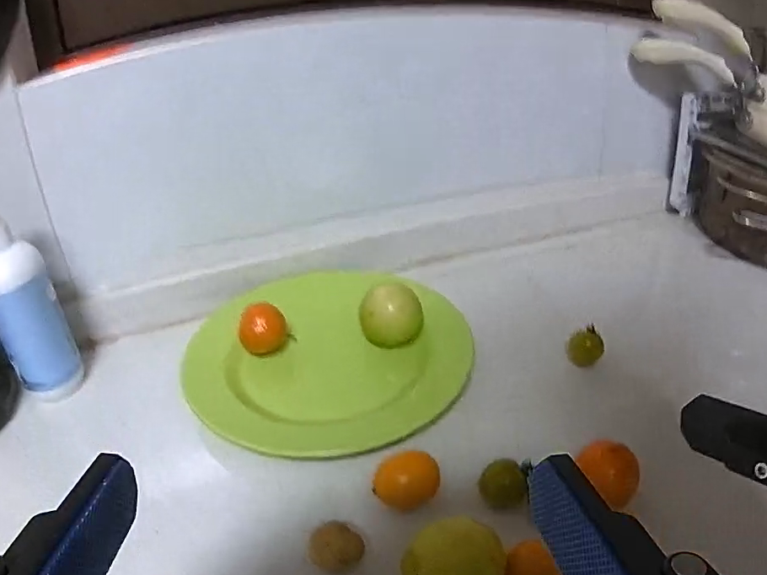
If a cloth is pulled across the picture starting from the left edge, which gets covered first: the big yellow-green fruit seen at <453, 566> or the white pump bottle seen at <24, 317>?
the white pump bottle
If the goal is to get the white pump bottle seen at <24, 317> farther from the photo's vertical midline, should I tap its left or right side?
right
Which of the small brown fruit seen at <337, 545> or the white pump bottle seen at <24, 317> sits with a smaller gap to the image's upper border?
the white pump bottle
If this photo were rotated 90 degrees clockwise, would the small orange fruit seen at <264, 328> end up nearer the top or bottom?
top
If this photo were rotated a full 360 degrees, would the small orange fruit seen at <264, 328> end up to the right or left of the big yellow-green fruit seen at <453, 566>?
left
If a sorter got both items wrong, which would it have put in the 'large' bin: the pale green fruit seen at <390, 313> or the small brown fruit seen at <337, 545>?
the small brown fruit
